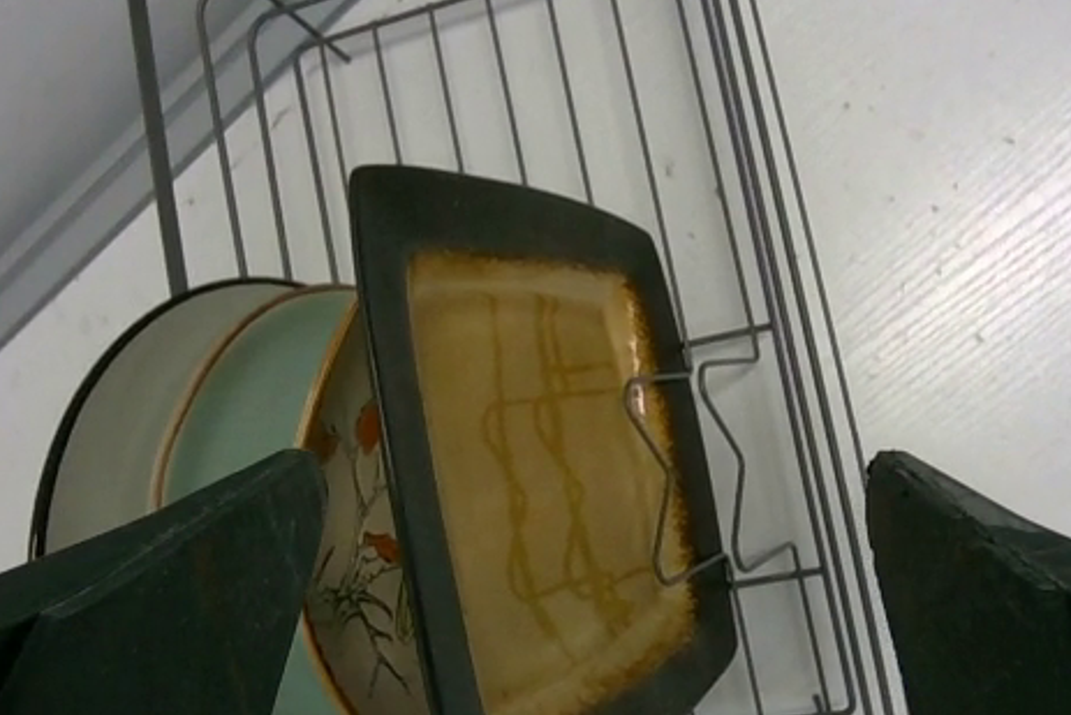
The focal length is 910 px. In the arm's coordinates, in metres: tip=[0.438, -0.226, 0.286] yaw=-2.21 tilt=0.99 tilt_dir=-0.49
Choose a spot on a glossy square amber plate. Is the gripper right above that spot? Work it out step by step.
Glossy square amber plate: at (516, 306)
Going straight down, the gripper lands at: (744, 455)
Gap right in the image ≈ -0.065 m
Gap up in the image ≈ 0.052 m
Image right, in the arm's axes = (cos(yaw), sin(yaw)) = (cos(-2.21), sin(-2.21)) = (-0.597, -0.803)
Image up, in the arm's axes = (-sin(yaw), cos(yaw)) = (0.803, -0.597)
Move = gap right · image right + gap up · image up = -0.065 · (-0.597, -0.803) + 0.052 · (0.803, -0.597) = (0.081, 0.021) m
New position = tip + move = (0.438, -0.226) + (0.081, 0.021) = (0.519, -0.205) m
Distance to move = √(0.081² + 0.021²) = 0.084 m
Lined up (within 0.02 m)? 0.084 ≥ 0.02, so no
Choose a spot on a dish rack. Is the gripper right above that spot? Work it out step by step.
Dish rack: at (542, 21)
Going straight down, the gripper lands at: (744, 455)
Gap right in the image ≈ -0.096 m
Gap up in the image ≈ 0.213 m
Image right, in the arm's axes = (cos(yaw), sin(yaw)) = (cos(-2.21), sin(-2.21)) = (-0.597, -0.803)
Image up, in the arm's axes = (-sin(yaw), cos(yaw)) = (0.803, -0.597)
Move = gap right · image right + gap up · image up = -0.096 · (-0.597, -0.803) + 0.213 · (0.803, -0.597) = (0.228, -0.050) m
New position = tip + move = (0.438, -0.226) + (0.228, -0.050) = (0.666, -0.276) m
Distance to move = √(0.228² + (-0.050)²) = 0.233 m
Lined up (within 0.02 m)? 0.233 ≥ 0.02, so no
